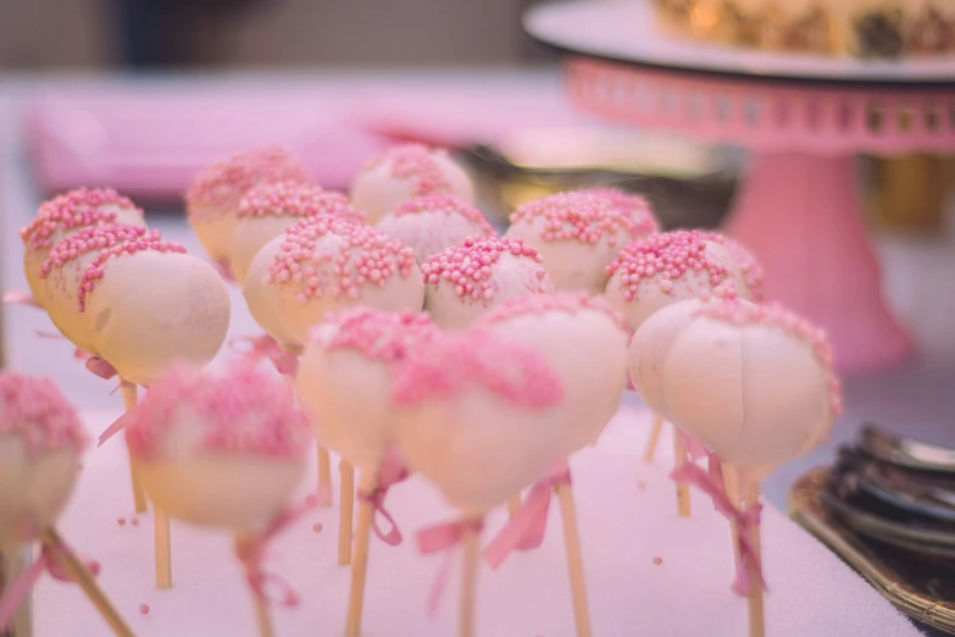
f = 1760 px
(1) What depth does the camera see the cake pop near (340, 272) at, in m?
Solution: Somewhere near 0.490 meters.
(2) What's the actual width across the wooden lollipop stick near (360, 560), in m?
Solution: Looks like 0.004 meters.
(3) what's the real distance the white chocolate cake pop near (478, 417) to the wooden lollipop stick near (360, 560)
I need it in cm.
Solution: About 7.3 centimeters.
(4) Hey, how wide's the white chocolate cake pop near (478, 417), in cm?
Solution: 4.2 centimeters, roughly.
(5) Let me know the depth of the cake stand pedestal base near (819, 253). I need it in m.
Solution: Roughly 0.793 meters from the viewpoint.
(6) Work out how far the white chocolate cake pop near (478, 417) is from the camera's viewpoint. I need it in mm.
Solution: Maybe 421 millimeters.
